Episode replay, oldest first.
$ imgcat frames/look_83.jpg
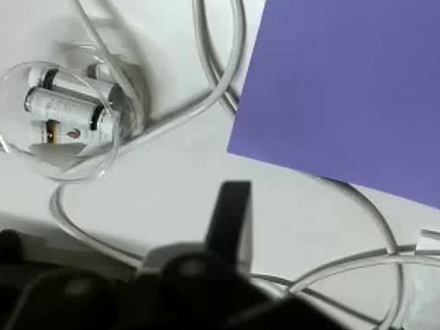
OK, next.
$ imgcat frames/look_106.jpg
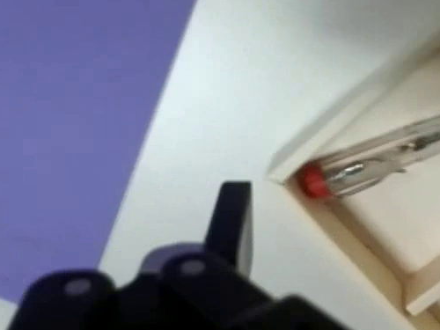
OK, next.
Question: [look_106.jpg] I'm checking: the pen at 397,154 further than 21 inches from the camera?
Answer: No

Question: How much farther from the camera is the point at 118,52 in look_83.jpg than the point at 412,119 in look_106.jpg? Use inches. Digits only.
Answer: 13.4

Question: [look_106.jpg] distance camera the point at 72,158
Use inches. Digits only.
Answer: 12.4

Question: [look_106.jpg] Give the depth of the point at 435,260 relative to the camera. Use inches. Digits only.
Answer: 11.6

